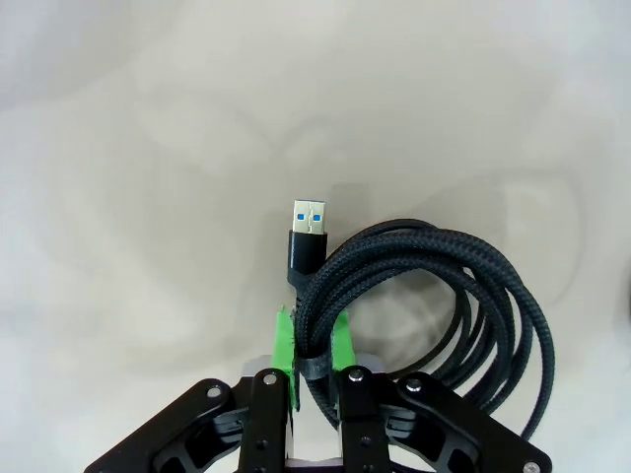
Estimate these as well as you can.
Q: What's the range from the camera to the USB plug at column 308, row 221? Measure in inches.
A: 5.5 inches
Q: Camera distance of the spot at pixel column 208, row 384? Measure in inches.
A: 4.0 inches
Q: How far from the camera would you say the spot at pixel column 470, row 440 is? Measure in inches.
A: 3.1 inches
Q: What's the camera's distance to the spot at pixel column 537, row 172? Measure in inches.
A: 6.0 inches
